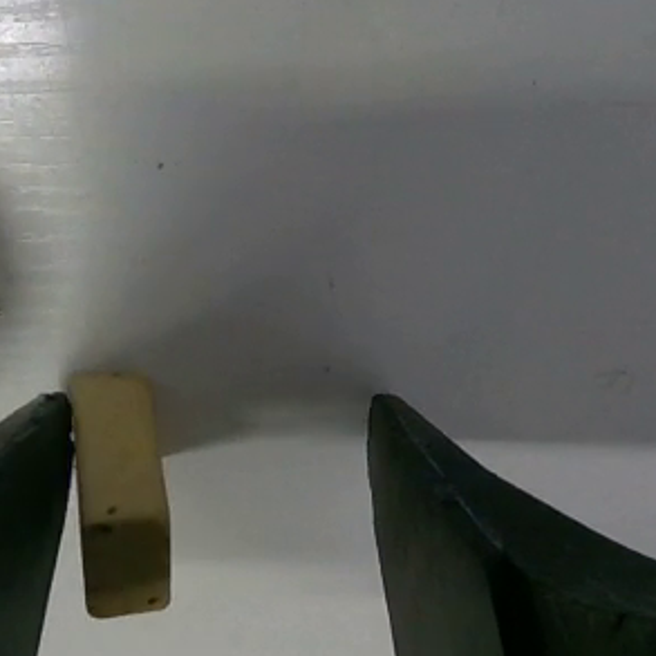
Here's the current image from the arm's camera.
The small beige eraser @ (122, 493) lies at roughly 13cm from the camera.
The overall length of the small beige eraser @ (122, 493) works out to 4cm.
